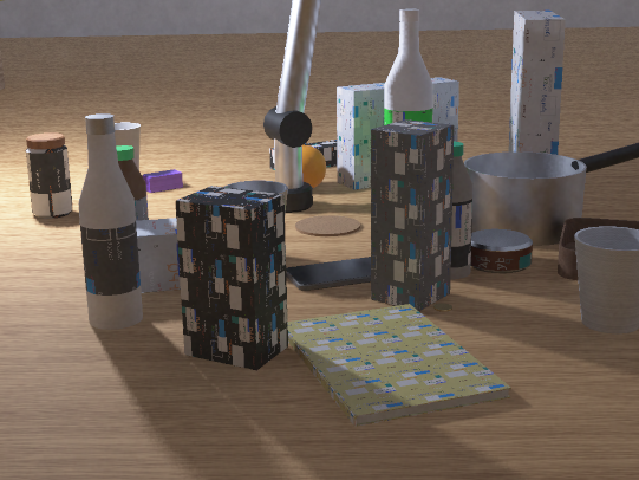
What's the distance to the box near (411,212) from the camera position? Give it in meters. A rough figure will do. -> 1.0
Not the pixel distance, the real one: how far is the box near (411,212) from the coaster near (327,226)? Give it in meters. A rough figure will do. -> 0.4
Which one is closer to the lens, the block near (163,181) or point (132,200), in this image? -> point (132,200)
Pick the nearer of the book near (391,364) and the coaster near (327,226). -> book
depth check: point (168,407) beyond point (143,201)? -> No
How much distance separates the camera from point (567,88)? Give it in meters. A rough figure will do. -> 2.6
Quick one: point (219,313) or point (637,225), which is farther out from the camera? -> point (637,225)
